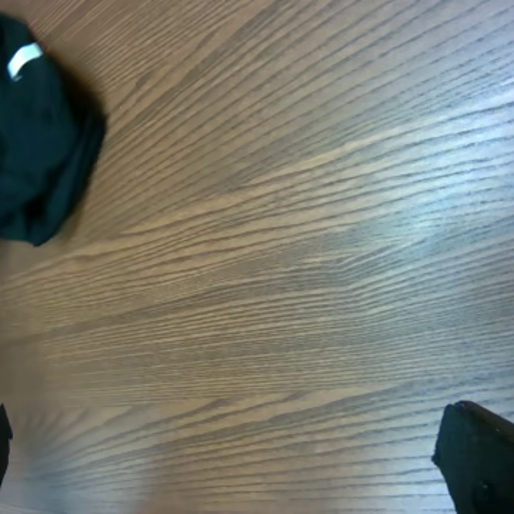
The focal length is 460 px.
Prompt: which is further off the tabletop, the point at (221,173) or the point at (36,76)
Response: It's the point at (36,76).

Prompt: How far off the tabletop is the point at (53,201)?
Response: Its height is 2.2 cm.

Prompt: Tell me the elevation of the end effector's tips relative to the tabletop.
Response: I'd estimate 23.5 cm.

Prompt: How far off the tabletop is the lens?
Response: The camera is at 30.9 cm.

